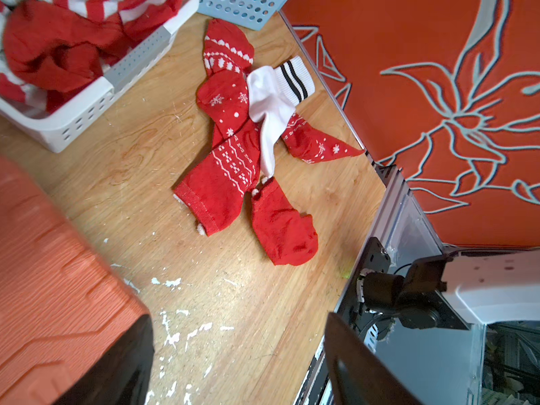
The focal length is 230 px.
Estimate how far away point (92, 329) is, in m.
0.174
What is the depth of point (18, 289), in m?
0.157
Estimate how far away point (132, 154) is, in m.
0.261
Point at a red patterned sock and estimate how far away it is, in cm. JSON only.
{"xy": [286, 234], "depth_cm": 33.6}
